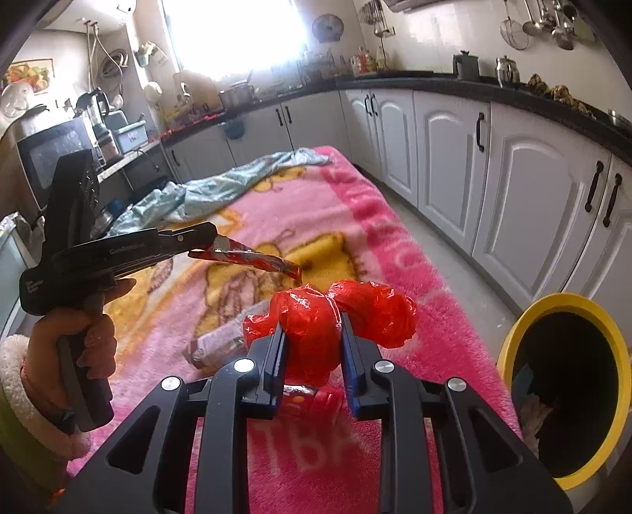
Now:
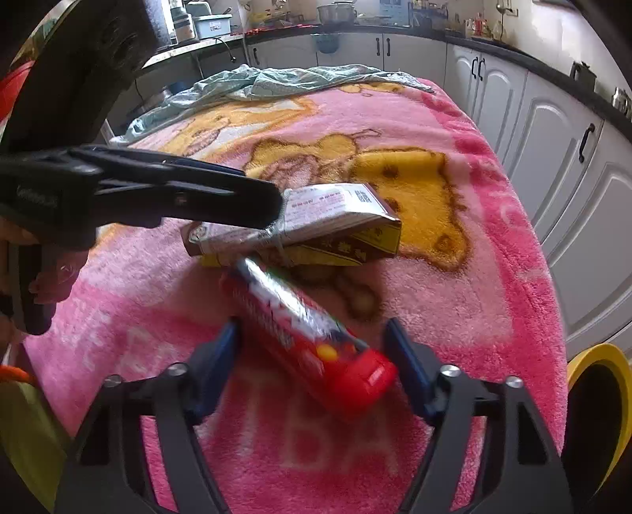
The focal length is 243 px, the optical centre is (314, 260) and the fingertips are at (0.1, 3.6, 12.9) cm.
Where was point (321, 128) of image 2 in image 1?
[250, 240]
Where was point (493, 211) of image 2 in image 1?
[389, 263]
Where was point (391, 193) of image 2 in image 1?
[312, 282]
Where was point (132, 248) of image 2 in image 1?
[145, 373]
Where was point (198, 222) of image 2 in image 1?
[194, 346]
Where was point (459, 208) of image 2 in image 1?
[362, 274]
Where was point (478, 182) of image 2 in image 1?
[375, 243]
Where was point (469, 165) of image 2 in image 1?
[365, 232]
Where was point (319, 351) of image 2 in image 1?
[294, 399]
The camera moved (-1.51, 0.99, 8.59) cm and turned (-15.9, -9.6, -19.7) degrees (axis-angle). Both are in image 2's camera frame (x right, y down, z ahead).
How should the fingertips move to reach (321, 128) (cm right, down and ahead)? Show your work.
In image 1: (250, 240)
Lens distortion: too large to triangulate
Estimated depth ≈ 25.8 cm
Right of the camera ≈ 0.9 cm
Down from the camera ≈ -15.7 cm
Offset = (right, down, depth) - fingertips = (0.9, -15.7, 25.8) - (0.1, 3.6, 12.9) = (0.8, -19.3, 12.9) cm
Would closing now pinch that exact spot? no
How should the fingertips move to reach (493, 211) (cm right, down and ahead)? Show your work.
In image 1: (389, 263)
Lens distortion: too large to triangulate
Estimated depth ≈ 15.8 cm
Right of the camera ≈ 14.9 cm
Down from the camera ≈ -4.1 cm
Offset = (right, down, depth) - fingertips = (14.9, -4.1, 15.8) - (0.1, 3.6, 12.9) = (14.8, -7.7, 2.9) cm
Would closing now pinch that exact spot? no
